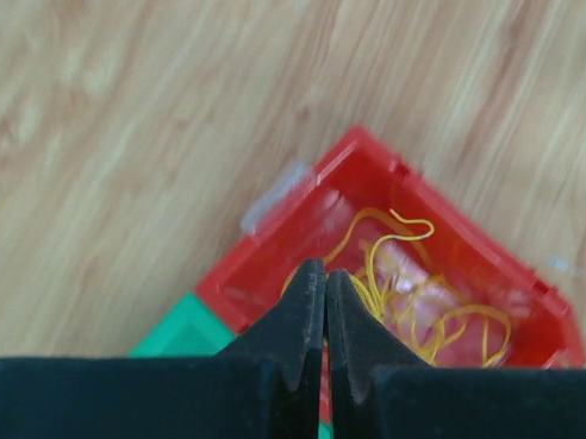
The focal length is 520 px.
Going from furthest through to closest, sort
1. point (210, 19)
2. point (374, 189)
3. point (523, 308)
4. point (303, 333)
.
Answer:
point (210, 19), point (374, 189), point (523, 308), point (303, 333)

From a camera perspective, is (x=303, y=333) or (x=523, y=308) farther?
(x=523, y=308)

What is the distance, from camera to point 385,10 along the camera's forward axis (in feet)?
1.18

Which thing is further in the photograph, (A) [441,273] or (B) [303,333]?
(A) [441,273]

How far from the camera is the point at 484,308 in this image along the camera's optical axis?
0.30 metres

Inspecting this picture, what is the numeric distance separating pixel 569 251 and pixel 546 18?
16.5 centimetres

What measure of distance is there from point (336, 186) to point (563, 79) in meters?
0.19

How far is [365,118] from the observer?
0.35m

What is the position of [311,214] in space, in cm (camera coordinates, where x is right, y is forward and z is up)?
(1.1, 29.3, 0.3)

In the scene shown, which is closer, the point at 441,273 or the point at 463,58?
the point at 441,273

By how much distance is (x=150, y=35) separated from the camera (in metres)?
0.37

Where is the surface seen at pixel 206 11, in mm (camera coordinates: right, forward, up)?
(-61, 372, 150)

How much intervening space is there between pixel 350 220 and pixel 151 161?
141 millimetres

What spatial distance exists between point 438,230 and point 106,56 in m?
0.26

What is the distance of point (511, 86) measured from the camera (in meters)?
0.34

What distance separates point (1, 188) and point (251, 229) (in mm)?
203

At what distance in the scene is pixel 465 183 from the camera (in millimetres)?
331

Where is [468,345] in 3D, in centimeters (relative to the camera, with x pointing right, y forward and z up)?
(10.6, 30.3, -7.6)

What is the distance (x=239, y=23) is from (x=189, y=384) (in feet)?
1.20

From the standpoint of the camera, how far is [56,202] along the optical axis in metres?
0.35

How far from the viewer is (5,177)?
362 mm

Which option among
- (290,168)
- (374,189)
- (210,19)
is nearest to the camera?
(374,189)

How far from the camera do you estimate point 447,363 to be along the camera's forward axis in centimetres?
30.1
